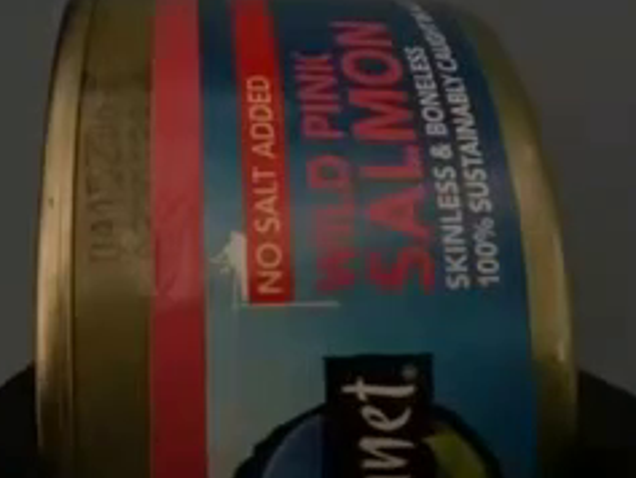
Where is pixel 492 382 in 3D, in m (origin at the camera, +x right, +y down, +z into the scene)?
(0.014, 0.012, 0.076)

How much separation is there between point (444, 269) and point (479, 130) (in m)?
0.015

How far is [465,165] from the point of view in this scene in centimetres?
8.1

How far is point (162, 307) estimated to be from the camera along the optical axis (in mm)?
72

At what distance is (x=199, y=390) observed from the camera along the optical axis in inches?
2.81

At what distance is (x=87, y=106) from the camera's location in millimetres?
78

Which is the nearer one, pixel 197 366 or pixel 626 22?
pixel 197 366

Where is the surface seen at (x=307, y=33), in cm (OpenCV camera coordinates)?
(-0.1, -2.1, 8.7)

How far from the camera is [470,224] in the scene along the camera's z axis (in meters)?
0.079

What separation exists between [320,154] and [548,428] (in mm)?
30

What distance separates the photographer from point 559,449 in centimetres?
7.8

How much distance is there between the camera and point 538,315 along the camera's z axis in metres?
0.078

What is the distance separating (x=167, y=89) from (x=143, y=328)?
0.074 ft

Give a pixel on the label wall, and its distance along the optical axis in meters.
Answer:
(374, 361), 0.074 meters

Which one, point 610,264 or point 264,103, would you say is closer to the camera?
point 264,103

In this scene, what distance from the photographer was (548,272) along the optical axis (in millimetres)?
80
